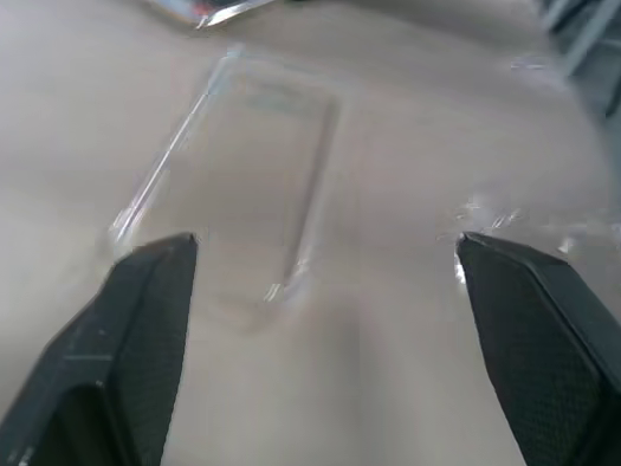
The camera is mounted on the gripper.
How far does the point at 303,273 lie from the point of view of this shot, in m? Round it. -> Maybe 0.14 meters.
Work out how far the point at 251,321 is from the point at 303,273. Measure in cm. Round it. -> Straight line: 2 centimeters.
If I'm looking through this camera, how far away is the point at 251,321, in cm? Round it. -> Looks like 12 centimeters.
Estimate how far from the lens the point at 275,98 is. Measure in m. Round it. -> Close to 0.19 meters.
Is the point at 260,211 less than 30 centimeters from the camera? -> yes
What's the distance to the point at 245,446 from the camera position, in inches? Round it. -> Roughly 4 inches.
